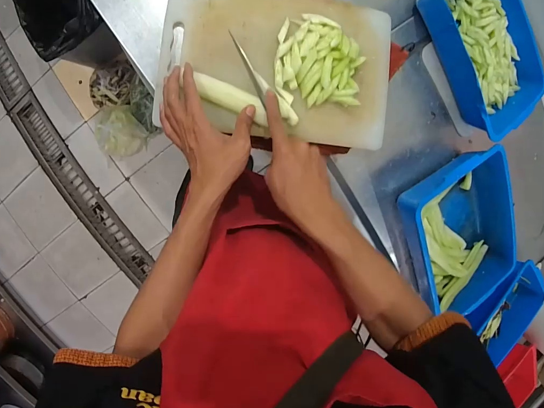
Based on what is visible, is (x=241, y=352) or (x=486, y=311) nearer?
(x=241, y=352)

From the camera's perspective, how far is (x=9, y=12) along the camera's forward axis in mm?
954

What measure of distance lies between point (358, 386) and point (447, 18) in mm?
507

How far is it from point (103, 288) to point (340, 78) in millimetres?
1483

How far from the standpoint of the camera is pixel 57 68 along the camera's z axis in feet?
3.73

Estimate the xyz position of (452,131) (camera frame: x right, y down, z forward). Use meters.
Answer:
(0.355, -0.130, 0.563)

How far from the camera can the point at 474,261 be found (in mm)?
610

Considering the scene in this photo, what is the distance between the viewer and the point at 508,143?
71.6cm

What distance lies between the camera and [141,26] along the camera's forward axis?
397mm

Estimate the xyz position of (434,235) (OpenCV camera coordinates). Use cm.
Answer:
(30.7, 6.5, 57.0)

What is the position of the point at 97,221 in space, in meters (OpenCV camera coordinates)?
(-0.818, 0.098, 1.402)

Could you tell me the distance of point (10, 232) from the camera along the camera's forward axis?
1.27 metres

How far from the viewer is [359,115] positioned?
1.585 ft

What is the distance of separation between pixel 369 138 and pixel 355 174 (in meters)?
0.07

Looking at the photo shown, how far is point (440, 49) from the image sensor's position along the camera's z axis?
482 mm

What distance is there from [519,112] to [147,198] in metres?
1.36

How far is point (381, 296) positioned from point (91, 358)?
33.6 centimetres

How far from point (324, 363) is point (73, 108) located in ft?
4.63

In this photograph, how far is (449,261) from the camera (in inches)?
22.99
